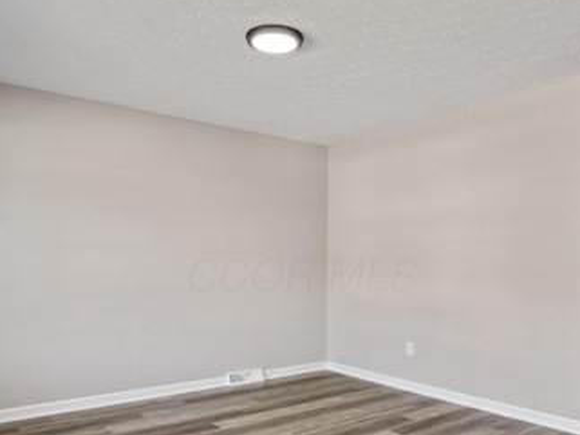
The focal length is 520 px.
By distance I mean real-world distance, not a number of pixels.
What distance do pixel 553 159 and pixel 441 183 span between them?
3.21ft

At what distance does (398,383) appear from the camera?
4.68m

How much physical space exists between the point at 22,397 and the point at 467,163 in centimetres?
386

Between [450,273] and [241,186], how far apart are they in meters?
2.09

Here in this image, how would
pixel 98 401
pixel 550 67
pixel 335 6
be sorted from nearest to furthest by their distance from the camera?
pixel 335 6
pixel 550 67
pixel 98 401

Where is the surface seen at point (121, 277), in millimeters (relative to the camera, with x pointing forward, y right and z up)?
(4250, -1366, -504)

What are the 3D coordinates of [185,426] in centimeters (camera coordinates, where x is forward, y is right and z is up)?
(355, -74, -149)

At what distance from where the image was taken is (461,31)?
2.94m

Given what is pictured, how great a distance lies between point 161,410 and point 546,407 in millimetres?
2863

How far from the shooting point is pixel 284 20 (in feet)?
9.34

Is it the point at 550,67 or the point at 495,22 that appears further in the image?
the point at 550,67

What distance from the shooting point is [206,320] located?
469 cm

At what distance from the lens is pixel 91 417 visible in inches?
147

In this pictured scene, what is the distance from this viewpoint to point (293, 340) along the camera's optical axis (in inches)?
207

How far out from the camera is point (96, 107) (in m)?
4.26

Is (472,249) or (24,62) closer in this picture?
(24,62)

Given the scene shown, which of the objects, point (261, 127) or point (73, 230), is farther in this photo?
point (261, 127)

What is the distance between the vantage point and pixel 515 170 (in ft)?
12.8

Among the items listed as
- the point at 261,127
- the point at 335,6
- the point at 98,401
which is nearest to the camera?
the point at 335,6

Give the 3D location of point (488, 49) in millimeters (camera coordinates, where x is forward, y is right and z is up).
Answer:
(3168, 1176, 972)

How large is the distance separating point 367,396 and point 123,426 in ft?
6.66

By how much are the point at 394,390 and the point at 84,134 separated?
3.40m

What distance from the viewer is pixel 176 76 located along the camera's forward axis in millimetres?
3685
